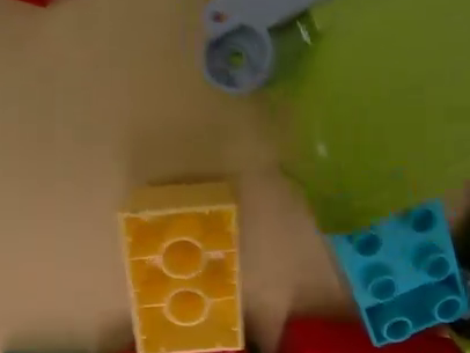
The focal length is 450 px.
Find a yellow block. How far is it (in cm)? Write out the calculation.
Position in the image: (183, 270)
Edges: (128, 274), (238, 265)
Size in the image = √((238 - 128)² + (274 - 265)²) = 110 px
Real size ≈ 3.2 cm
Depth = focal length · real size / size in the image = 450 · 3.2 / 110 = 13.1 cm
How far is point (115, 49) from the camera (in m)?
0.129
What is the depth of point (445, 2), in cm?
7.4
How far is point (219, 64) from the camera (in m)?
0.093
